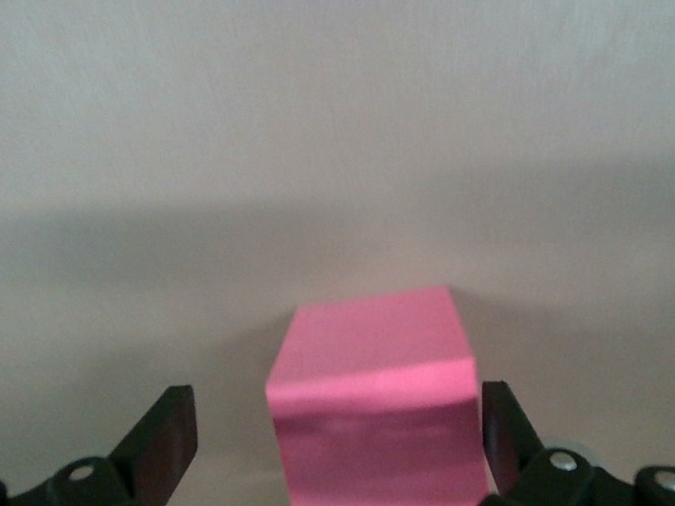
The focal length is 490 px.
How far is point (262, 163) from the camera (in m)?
0.18
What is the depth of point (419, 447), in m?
0.14
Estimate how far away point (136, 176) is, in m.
0.18
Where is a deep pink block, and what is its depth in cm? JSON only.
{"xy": [374, 389], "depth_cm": 13.7}
